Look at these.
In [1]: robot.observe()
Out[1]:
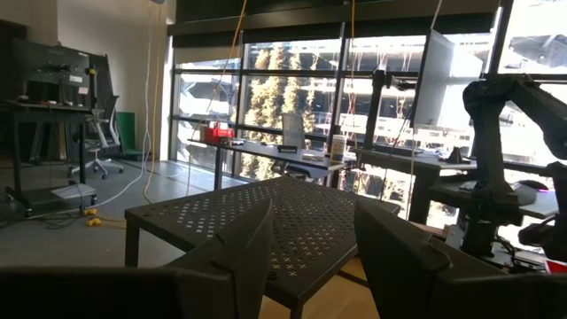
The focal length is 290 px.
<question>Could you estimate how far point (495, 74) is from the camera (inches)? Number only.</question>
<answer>24.6</answer>
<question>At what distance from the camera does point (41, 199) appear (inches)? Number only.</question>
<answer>98.3</answer>
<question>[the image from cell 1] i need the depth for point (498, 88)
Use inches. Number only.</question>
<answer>23.8</answer>
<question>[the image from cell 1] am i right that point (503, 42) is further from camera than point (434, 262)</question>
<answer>yes</answer>
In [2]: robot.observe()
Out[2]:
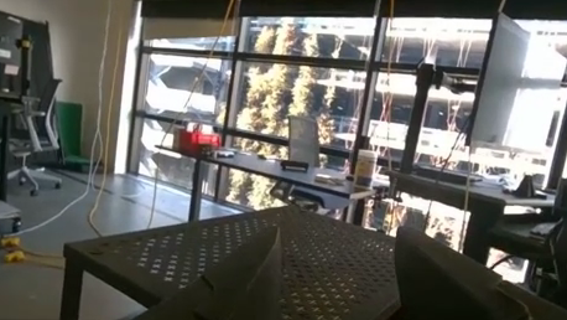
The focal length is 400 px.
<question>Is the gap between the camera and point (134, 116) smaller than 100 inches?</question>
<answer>no</answer>
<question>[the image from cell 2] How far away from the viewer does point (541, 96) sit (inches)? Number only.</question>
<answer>53.8</answer>
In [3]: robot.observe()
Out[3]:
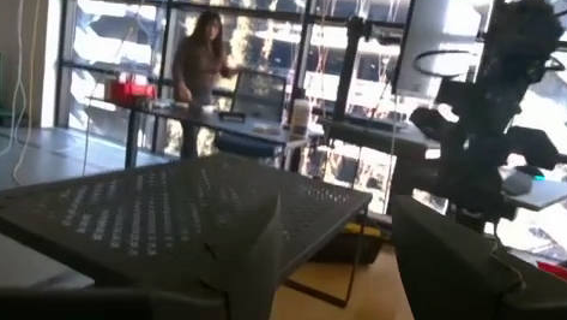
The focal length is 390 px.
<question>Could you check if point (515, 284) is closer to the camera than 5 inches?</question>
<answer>yes</answer>
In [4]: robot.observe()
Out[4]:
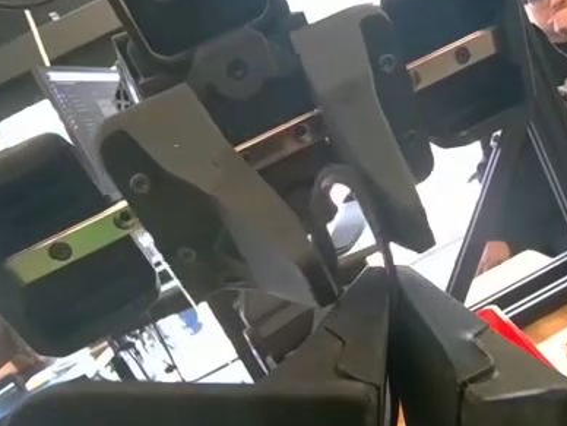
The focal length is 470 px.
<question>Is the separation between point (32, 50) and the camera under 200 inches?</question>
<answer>yes</answer>
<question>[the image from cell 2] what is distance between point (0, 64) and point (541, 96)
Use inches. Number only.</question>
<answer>122.8</answer>
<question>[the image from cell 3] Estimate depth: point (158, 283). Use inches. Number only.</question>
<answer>8.7</answer>
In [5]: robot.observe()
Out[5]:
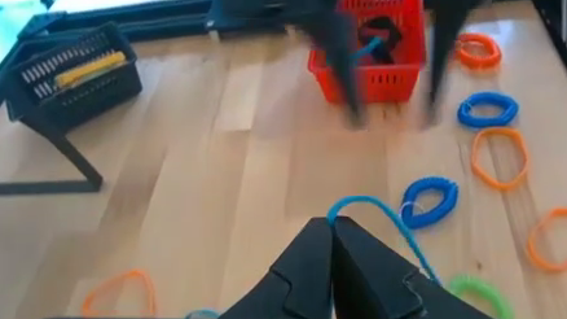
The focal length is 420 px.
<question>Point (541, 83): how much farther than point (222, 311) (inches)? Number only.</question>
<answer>3.3</answer>
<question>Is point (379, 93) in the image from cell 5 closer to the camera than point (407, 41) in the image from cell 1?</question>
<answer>yes</answer>
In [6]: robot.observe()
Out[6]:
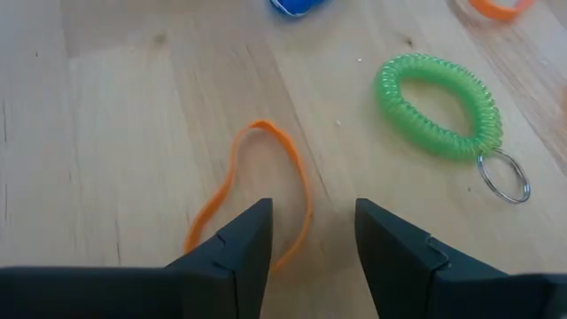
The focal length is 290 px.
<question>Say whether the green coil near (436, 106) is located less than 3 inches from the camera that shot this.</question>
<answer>no</answer>
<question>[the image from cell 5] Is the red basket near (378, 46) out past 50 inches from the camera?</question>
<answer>no</answer>
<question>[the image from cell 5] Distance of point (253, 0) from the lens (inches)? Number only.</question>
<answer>9.2</answer>
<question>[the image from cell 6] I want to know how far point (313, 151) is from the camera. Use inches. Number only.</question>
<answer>4.4</answer>
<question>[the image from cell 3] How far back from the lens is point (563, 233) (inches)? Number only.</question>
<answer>108.5</answer>
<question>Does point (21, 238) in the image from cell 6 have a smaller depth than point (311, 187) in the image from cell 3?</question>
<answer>yes</answer>
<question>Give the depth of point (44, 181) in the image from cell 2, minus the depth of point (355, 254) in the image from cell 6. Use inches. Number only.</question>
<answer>156.9</answer>
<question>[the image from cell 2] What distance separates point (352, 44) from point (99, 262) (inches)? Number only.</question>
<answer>134.7</answer>
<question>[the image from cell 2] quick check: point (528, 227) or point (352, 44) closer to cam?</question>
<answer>point (528, 227)</answer>
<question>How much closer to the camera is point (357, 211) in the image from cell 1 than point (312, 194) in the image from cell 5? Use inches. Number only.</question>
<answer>11.4</answer>
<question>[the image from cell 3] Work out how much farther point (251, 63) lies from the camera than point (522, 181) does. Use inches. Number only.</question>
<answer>92.7</answer>
